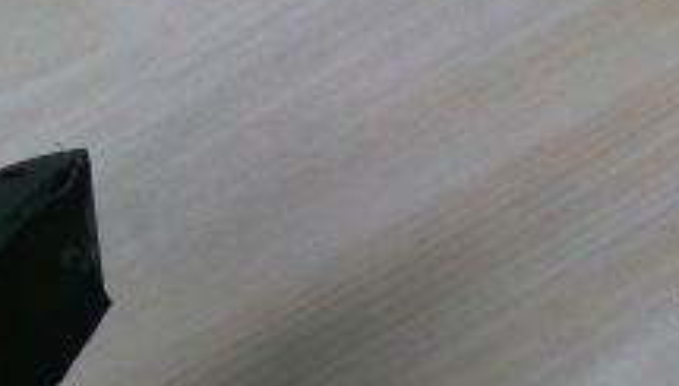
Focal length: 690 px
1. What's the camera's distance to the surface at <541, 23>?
Maybe 6.1 in.
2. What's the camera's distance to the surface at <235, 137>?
Maybe 5.8 in.
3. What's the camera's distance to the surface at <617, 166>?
Maybe 5.9 in.
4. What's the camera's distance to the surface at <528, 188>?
Maybe 5.8 in.
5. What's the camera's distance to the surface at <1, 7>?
Maybe 6.0 in.
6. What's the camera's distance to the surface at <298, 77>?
Maybe 5.9 in.
